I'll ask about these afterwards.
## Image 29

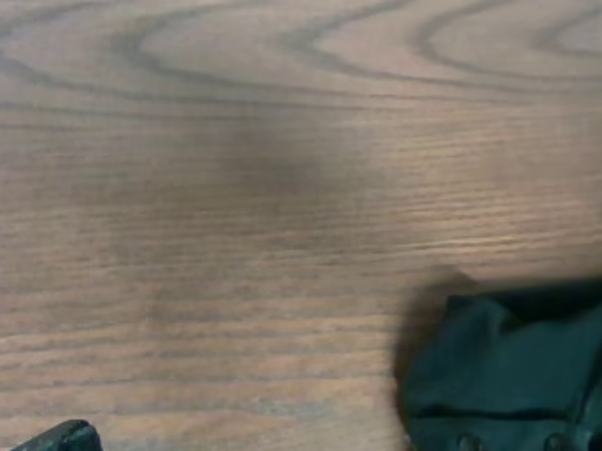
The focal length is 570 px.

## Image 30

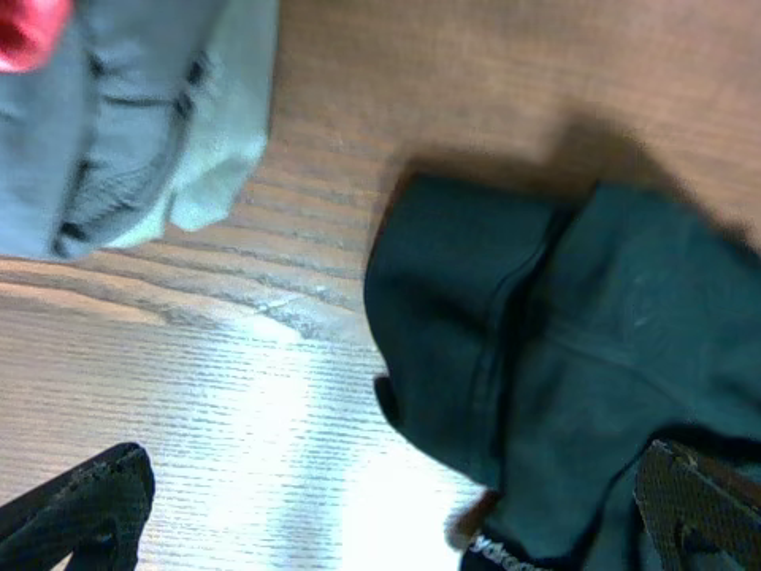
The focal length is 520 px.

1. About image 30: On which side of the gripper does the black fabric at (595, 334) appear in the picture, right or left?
Right
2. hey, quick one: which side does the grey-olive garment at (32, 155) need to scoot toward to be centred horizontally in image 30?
Right
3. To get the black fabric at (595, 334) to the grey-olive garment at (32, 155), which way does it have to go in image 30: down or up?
Up
